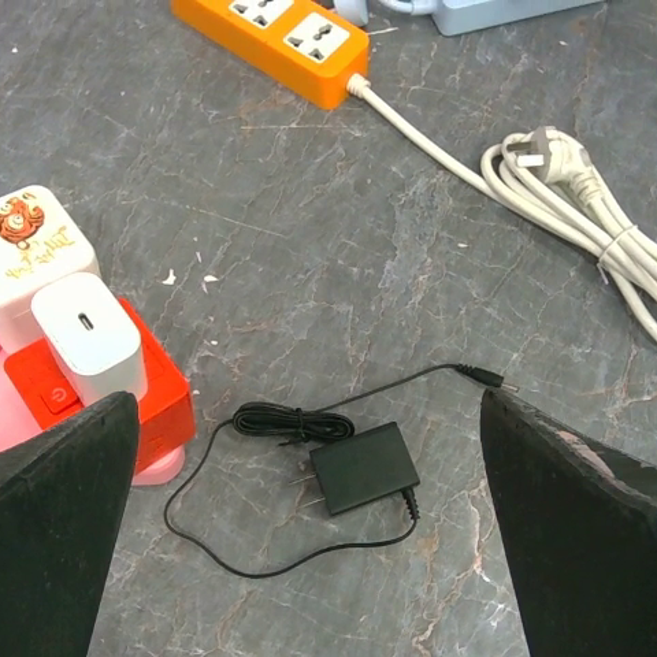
- Is the separation between the black adapter plug and the tool tip below 30cm? Format: JSON
- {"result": true}
- hand lined up w/ the orange power strip seen at x=286, y=34 to within 3cm? Format: JSON
- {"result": false}
- What's the camera depth reading for the orange power strip seen at x=286, y=34? (in centimetres) Format: JSON
- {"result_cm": 39.8}
